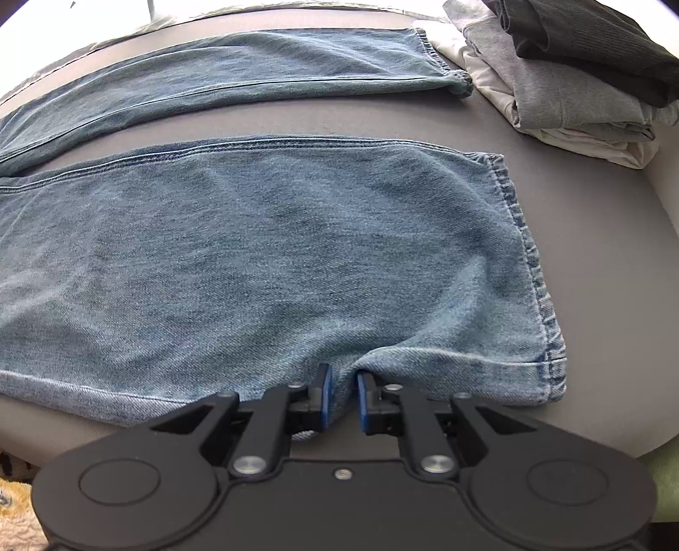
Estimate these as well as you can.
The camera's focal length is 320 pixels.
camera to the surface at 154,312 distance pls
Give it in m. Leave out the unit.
0.172
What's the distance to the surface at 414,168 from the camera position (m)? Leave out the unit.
0.231
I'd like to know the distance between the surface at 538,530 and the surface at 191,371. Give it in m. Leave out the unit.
0.170
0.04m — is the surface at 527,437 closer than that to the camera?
Nope
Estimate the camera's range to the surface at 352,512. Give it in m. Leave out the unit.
0.042
